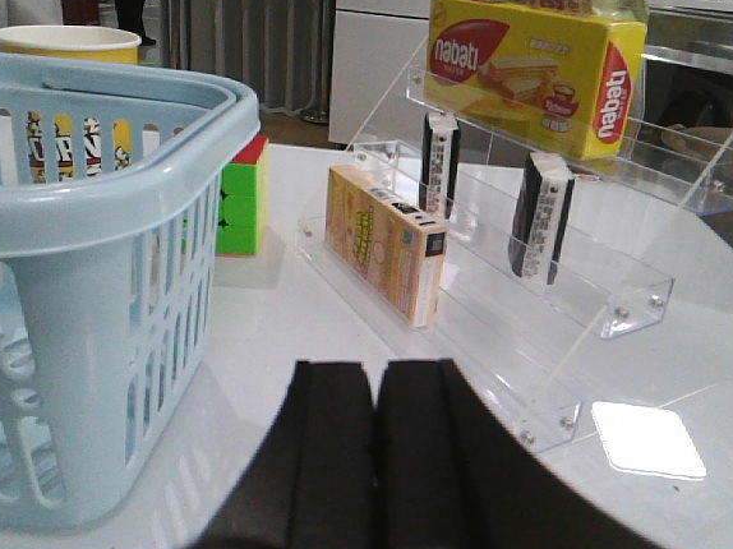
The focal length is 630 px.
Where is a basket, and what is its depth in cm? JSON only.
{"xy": [84, 271], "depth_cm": 22.7}
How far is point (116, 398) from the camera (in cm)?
27.5
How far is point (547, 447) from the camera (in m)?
0.382
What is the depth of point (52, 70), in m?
0.396
